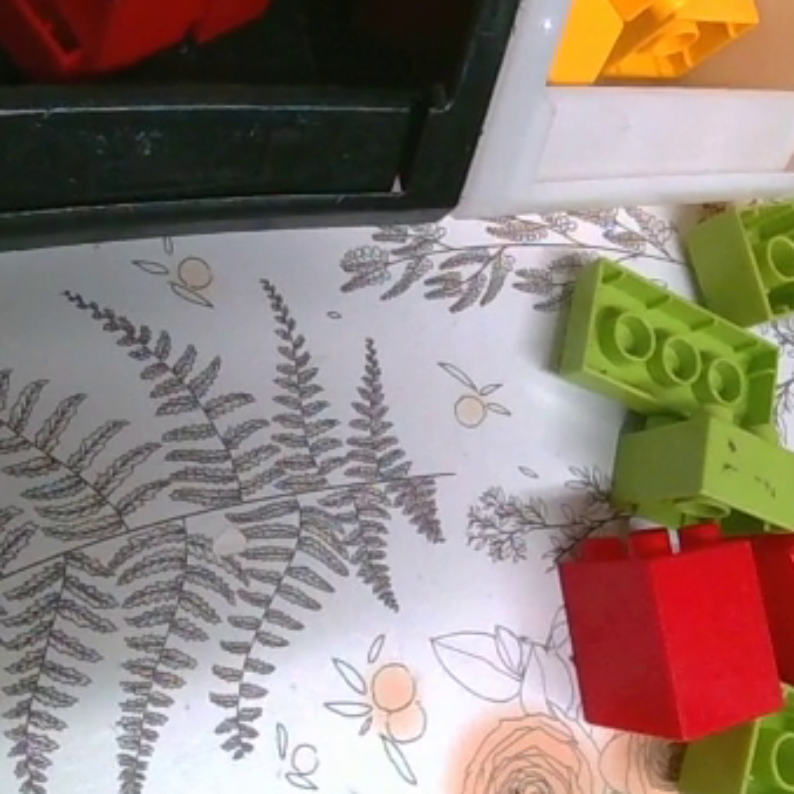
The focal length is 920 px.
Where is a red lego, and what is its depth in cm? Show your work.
Position in the image: (673, 654)
Edges: (651, 529), (689, 739)
Span in pixels = √((689 − 651)² + (739 − 529)²) = 213 px
True span ≈ 4.4 cm
Depth = focal length × true span ÷ span in pixels = 920 × 4.4 ÷ 213 = 19.0 cm
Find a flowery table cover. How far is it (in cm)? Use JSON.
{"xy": [190, 525], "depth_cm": 18.7}
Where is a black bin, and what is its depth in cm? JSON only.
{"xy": [336, 113], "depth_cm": 17.0}
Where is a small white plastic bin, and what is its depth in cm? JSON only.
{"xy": [767, 115], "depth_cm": 22.4}
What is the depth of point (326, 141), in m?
0.172
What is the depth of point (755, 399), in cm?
24.8
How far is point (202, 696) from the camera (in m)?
0.181
